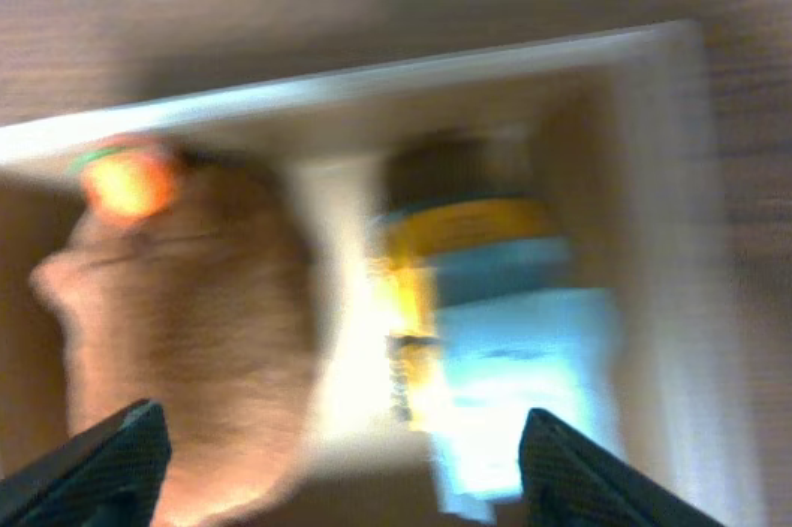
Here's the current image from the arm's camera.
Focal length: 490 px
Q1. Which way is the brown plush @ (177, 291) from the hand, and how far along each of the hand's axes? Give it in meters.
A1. left by 0.041, up by 0.014 and forward by 0.039

